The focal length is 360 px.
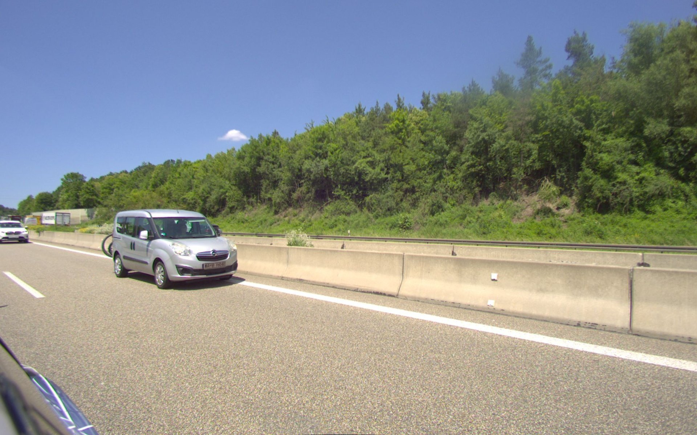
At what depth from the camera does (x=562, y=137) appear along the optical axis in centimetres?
3165

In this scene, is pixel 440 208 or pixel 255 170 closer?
pixel 440 208

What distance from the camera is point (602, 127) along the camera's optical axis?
29.0 metres

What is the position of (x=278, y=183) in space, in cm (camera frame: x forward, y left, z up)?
(5796, 1040, 513)

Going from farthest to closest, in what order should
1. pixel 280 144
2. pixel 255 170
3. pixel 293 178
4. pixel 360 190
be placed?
1. pixel 280 144
2. pixel 255 170
3. pixel 293 178
4. pixel 360 190

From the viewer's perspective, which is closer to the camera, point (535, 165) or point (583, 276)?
point (583, 276)

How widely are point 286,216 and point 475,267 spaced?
48.9 metres

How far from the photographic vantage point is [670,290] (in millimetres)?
4519

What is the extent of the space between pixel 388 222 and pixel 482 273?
33.2 metres

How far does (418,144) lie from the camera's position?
143ft

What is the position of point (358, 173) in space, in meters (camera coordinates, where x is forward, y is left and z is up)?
(43.15, -1.78, 4.92)

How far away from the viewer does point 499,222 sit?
30.7 metres

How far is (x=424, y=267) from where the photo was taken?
672cm

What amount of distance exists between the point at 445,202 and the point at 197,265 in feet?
108

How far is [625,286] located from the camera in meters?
4.75

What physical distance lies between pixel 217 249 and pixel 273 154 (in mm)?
51285

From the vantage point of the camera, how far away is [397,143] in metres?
43.2

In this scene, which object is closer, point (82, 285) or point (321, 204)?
point (82, 285)

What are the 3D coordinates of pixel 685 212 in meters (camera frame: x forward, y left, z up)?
(24.38, -23.03, 0.22)

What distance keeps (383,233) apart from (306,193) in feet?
69.3

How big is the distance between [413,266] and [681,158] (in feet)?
96.5

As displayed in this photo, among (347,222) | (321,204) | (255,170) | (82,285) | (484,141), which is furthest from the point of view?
(255,170)

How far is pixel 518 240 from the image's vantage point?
2654 cm
